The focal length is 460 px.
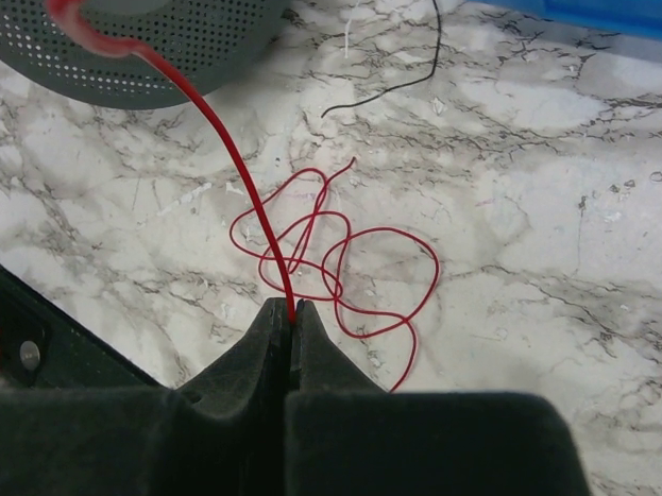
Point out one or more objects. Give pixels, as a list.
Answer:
- red cable [237,157]

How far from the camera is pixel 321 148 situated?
12.44 inches

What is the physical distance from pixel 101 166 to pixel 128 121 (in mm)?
49

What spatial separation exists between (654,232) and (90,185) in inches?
16.58

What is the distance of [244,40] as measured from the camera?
0.29 metres

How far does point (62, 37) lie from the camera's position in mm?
261

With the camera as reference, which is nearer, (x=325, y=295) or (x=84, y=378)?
(x=325, y=295)

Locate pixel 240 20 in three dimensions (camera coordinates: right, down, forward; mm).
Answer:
(-55, -139, 279)

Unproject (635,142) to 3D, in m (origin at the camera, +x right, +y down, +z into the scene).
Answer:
(0.158, -0.055, 0.245)

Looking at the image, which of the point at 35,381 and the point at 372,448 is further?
the point at 35,381

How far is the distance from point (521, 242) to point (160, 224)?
27.2 centimetres

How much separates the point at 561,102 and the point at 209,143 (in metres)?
0.24

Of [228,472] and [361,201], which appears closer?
[228,472]

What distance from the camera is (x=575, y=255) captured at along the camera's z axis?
0.26m

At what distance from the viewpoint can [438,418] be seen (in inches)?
1.28

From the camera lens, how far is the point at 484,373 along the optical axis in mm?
276

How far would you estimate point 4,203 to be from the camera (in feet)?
1.51

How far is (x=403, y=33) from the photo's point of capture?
0.29 meters
